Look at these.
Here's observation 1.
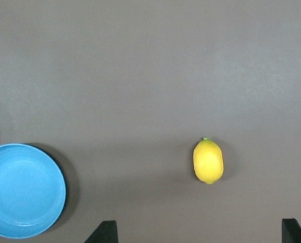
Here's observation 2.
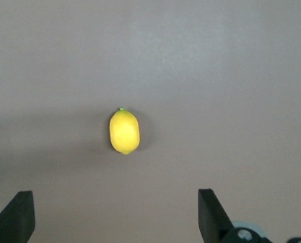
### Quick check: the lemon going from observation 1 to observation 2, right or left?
left

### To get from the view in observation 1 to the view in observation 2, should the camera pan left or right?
right

